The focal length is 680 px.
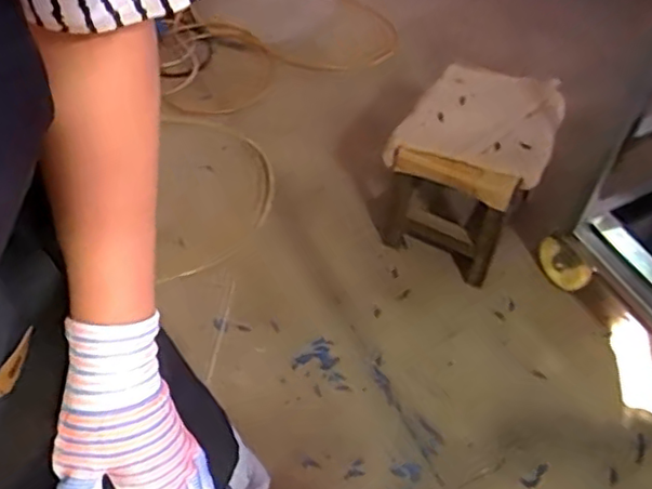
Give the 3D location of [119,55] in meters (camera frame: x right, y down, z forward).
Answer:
(-0.111, -0.101, 0.365)

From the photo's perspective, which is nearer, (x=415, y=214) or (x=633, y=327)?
(x=633, y=327)

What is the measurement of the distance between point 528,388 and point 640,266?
0.30 m

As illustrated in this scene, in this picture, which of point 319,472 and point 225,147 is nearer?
point 319,472

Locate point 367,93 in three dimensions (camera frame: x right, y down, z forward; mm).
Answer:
(106, -394, 1787)

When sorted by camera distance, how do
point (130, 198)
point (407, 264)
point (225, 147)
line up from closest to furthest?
1. point (130, 198)
2. point (407, 264)
3. point (225, 147)

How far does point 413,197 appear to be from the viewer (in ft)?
4.97

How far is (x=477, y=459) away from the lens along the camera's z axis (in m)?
1.16

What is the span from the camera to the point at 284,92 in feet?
6.05

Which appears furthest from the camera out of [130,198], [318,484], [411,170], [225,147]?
[225,147]

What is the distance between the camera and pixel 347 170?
5.270 ft

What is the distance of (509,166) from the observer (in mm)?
1236

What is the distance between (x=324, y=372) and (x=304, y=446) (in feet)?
0.49

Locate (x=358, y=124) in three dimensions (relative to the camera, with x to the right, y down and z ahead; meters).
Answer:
(0.079, -0.294, 1.684)

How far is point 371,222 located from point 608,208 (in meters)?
0.49

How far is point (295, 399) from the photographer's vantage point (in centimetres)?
125.7

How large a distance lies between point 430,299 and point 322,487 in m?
0.44

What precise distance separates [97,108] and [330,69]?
157.8 centimetres

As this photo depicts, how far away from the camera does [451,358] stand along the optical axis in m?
1.30

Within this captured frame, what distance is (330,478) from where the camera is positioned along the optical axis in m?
1.16

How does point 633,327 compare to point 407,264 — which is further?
point 407,264

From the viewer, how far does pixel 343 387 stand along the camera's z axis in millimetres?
1272

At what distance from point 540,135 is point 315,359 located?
1.946ft
